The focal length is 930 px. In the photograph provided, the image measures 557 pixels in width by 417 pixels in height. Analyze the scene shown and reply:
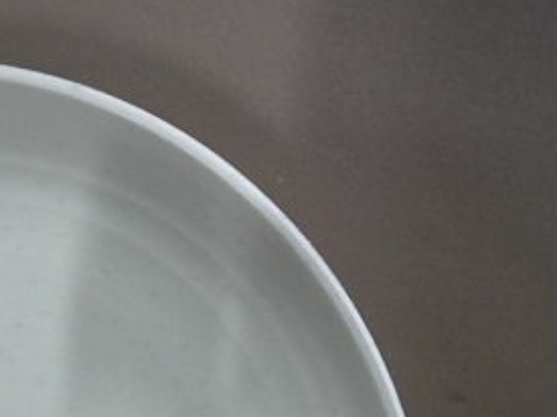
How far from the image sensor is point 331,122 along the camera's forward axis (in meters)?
0.210

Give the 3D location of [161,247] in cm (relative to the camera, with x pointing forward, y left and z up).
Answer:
(20.5, 2.6, -0.9)

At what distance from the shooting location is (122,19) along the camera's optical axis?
21.5 centimetres

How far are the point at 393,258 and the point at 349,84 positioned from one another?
40mm

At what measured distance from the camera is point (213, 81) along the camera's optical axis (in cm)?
21.3

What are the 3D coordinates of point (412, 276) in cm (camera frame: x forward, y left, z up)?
(20.9, -3.0, -1.5)

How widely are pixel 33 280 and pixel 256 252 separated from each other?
0.053m

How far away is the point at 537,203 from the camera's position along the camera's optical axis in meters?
0.205

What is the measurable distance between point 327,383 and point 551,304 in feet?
0.176

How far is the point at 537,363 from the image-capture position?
8.11 inches

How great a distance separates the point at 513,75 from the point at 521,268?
1.68 inches

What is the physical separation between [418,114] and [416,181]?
0.015 metres

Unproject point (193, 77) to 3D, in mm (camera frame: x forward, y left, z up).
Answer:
(213, 19, 30)

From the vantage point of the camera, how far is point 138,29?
214 mm

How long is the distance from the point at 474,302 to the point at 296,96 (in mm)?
61

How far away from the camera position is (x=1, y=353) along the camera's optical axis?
0.213 m

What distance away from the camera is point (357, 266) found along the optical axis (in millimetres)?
210

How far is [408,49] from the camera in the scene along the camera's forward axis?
207mm
